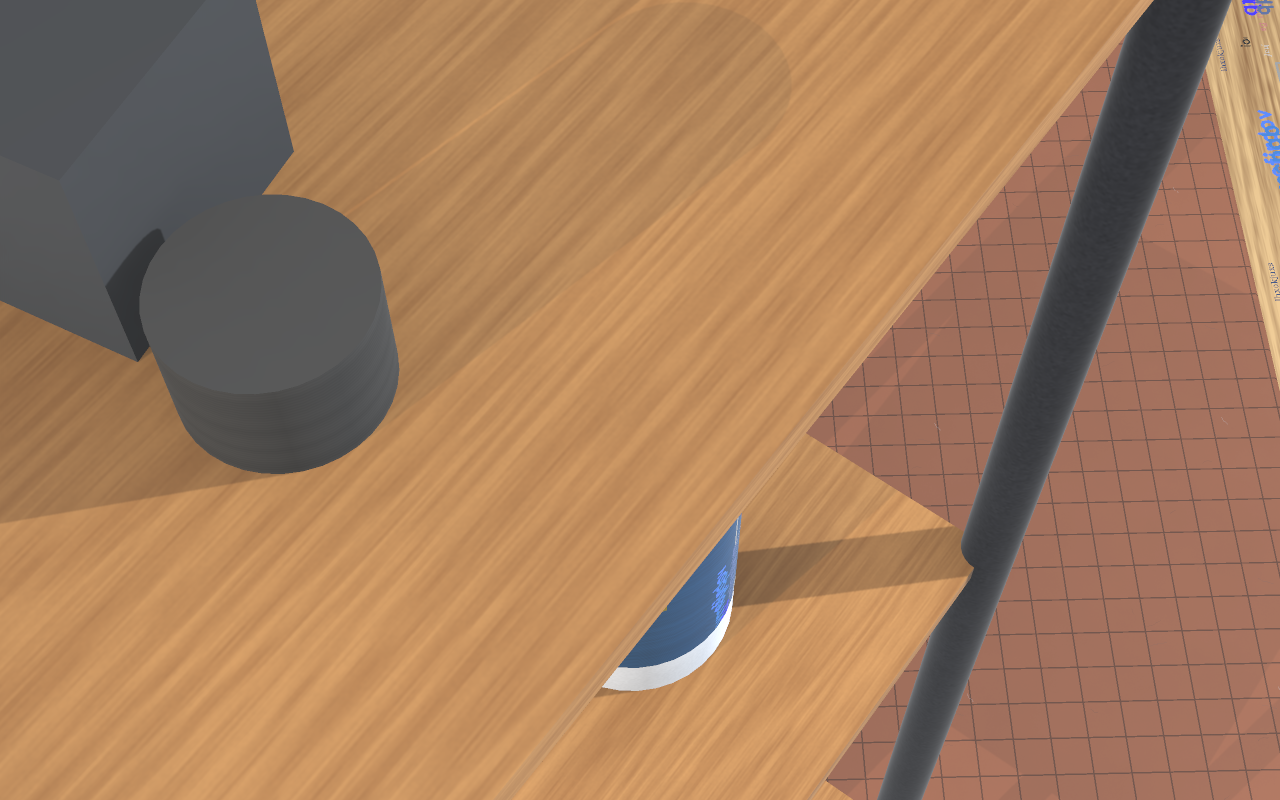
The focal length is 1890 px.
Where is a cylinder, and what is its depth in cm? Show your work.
Location: (272, 332)
Edge pixels: (236, 199), (304, 470)
Apparent size = sqrt((304 - 236)^2 + (470 - 199)^2) = 279 px
True size: about 3.6 cm
Depth = focal length * true size / apparent size = 1890 * 3.6 / 279 = 24.4 cm
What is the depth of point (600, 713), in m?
0.470
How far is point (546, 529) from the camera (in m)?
0.241
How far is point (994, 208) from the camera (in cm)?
112.4
